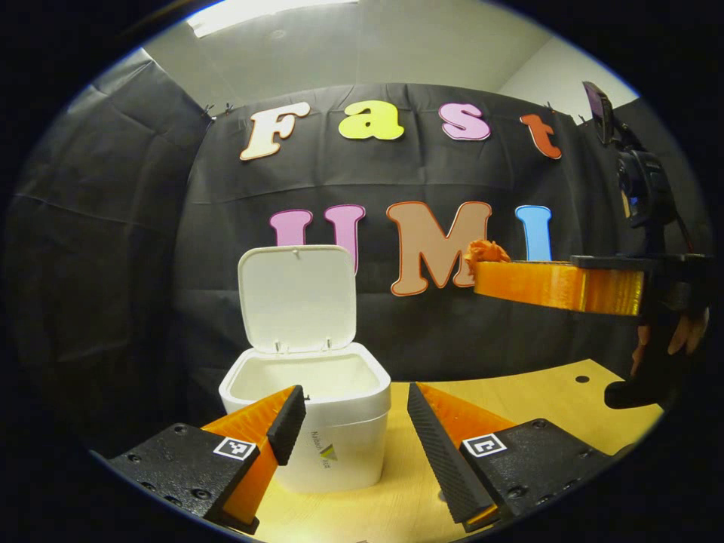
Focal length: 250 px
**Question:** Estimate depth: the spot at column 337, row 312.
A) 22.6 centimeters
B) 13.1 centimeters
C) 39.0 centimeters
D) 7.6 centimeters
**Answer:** C

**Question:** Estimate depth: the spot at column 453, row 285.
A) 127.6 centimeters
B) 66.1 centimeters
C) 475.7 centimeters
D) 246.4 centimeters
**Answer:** B

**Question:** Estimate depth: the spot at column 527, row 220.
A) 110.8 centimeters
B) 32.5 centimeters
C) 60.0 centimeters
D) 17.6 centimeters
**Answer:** C

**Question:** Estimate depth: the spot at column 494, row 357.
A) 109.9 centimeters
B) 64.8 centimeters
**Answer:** B

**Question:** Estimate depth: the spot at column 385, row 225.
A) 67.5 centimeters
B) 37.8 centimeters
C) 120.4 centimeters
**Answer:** A

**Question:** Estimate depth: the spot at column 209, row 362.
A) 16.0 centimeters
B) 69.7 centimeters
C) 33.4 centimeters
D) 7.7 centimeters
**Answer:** B

